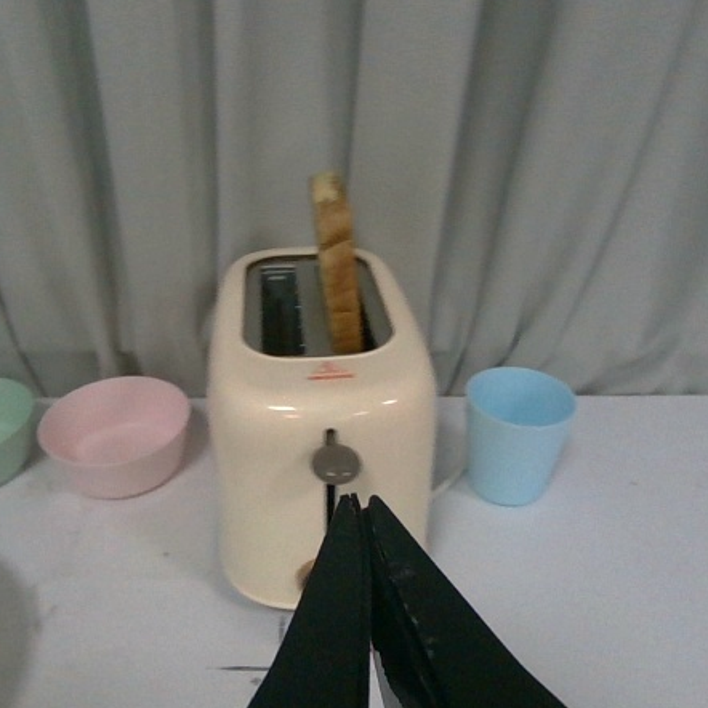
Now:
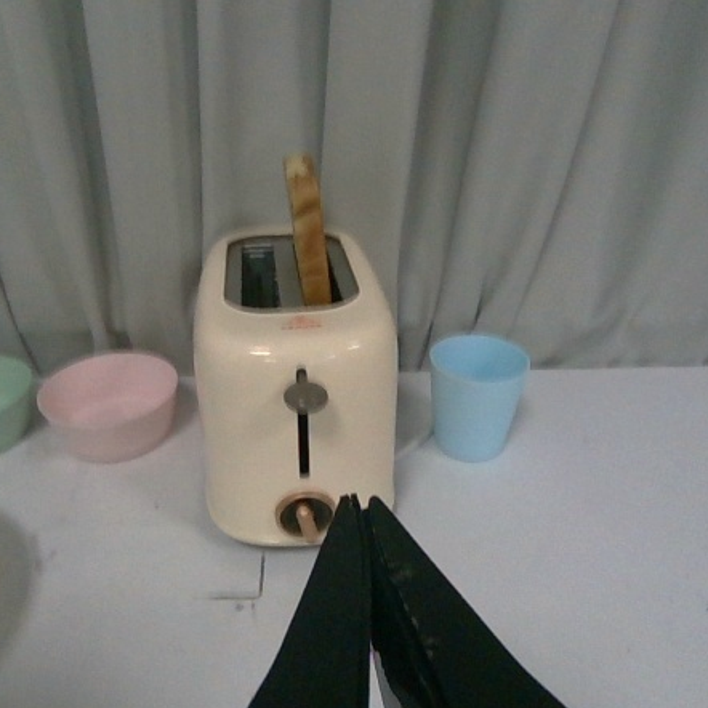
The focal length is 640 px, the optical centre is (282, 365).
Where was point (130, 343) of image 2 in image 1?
[139, 364]
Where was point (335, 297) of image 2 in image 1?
[366, 337]
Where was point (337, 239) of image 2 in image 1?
[366, 263]
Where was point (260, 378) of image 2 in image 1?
[283, 437]
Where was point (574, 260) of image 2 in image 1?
[623, 284]
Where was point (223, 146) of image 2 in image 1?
[242, 158]
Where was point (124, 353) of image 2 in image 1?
[132, 378]
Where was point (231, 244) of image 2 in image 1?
[249, 266]
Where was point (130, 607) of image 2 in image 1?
[136, 679]
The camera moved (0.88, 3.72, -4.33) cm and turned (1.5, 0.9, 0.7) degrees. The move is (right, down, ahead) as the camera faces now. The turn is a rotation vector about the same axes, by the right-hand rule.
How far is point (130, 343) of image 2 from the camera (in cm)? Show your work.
Match in image 1: (139, 364)
Lens distortion: small
Corrected for the turn = (139, 364) rotated by (-1.5, -0.9, -0.7) degrees = (128, 383)
Shift in y = 383 - 343 = 40 px
Pixels from centre = 383 - 365 = 18 px
Depth = (focal length · move down - pixels from centre · move ahead) / shift = (640 · 3.72 - 18 · (-4.33)) / 40 = (2380.8 - (-77.94)) / 40 = 2458.74 / 40 = 61.5 cm
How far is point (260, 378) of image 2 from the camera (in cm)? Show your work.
Match in image 1: (283, 437)
Lens distortion: small
Corrected for the turn = (283, 437) rotated by (-1.5, -0.9, -0.7) degrees = (274, 454)
Shift in y = 454 - 378 = 76 px
Pixels from centre = 454 - 365 = 89 px
Depth = (focal length · move down - pixels from centre · move ahead) / shift = (640 · 3.72 - 89 · (-4.33)) / 76 = (2380.8 - (-385.37)) / 76 = 2766.17 / 76 = 36.4 cm
